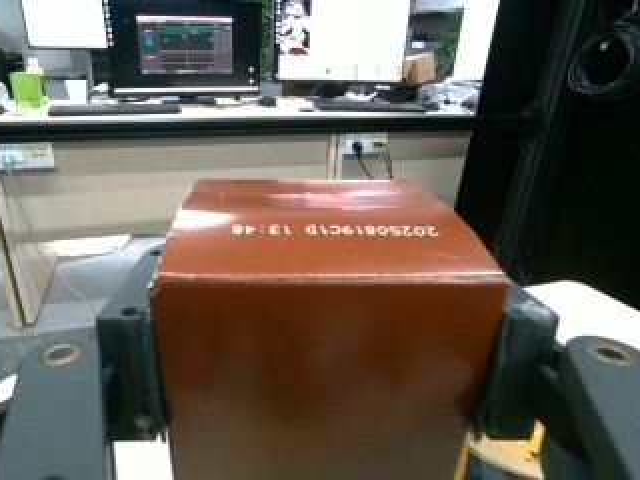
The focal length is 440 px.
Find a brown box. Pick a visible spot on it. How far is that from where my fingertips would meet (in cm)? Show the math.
Where the fingertips would meet: pixel (305, 269), depth ≈ 11.4 cm
Brown box: pixel (327, 291), depth ≈ 6.8 cm
Ahead = object depth − fingertip depth = 6.8 − 11.4 = -4.6 cm
Right of the fingertips ≈ 0.0 cm
Down from the fingertips ≈ 0.0 cm
Total distance = √(ahead² + right² + down²) = √((-4.6)² + 0.0² + 0.0²) = 4.6 cm
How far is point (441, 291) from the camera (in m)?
0.07
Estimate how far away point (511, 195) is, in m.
1.36
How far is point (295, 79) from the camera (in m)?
1.79
